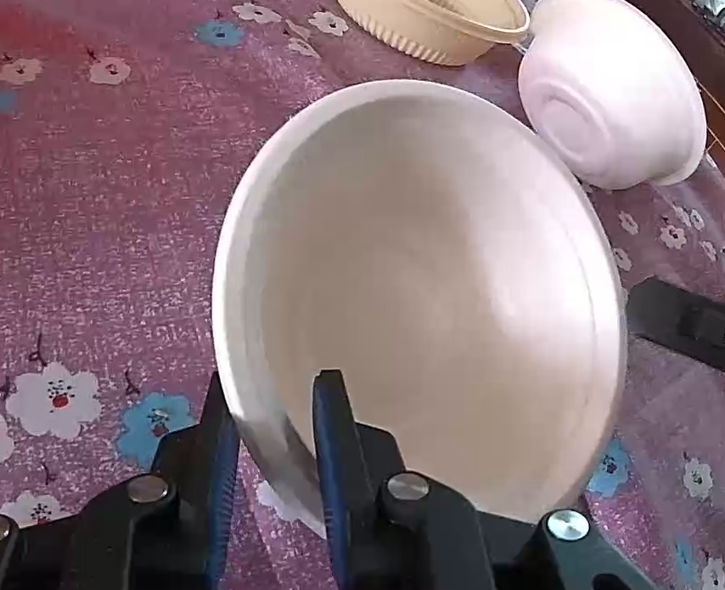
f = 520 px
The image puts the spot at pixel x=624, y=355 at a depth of 15.5 centimeters.
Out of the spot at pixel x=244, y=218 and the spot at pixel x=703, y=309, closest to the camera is the spot at pixel x=244, y=218.
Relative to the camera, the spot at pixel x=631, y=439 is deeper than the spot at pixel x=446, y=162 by 4.9 centimeters.
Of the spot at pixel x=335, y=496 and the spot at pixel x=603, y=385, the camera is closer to the spot at pixel x=335, y=496.
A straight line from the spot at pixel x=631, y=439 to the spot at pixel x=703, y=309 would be 9.3 centimeters long.
